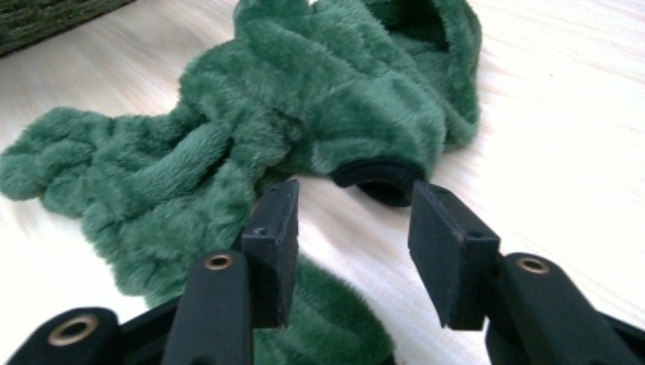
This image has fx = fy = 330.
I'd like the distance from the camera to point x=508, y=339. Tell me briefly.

The z-distance from the camera to point x=508, y=339 is 0.06 meters.

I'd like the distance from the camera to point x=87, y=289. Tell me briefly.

The z-distance from the camera to point x=87, y=289 is 0.16 meters.

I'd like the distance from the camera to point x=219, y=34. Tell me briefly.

The z-distance from the camera to point x=219, y=34 is 0.27 meters.

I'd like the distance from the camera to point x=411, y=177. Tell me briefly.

The z-distance from the camera to point x=411, y=177 is 0.13 meters.

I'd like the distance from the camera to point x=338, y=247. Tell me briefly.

The z-distance from the camera to point x=338, y=247 is 0.16 meters.

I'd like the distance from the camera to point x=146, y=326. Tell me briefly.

The z-distance from the camera to point x=146, y=326 is 0.06 meters.

